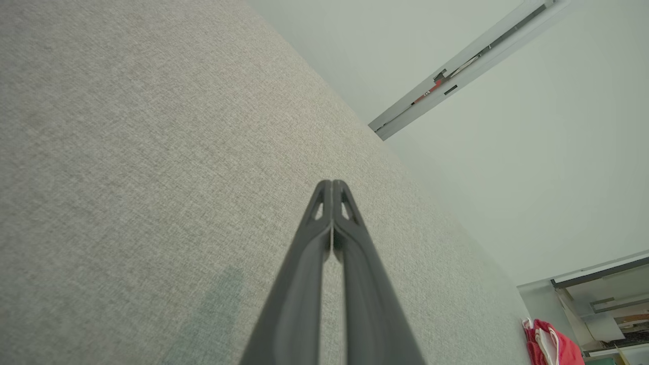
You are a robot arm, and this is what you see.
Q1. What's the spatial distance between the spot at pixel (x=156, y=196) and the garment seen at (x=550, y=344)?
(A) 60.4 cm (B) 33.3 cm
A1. A

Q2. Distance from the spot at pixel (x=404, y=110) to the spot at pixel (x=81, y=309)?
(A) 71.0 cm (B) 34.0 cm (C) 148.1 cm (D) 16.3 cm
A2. A

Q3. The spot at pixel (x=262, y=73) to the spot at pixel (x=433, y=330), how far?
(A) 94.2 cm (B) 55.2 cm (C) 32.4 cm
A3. C

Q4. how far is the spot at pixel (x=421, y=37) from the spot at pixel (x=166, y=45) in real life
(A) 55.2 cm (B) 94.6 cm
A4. A

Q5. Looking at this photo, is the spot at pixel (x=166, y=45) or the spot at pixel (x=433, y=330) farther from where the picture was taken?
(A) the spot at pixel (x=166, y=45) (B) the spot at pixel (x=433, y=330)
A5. B

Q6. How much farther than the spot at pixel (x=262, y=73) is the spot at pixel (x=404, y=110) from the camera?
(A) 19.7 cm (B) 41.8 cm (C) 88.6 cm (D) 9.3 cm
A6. B

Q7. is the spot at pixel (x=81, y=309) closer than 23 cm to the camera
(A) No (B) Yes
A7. B

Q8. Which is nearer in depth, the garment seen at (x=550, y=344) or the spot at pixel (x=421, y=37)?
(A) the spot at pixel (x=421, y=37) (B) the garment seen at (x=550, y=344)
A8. B

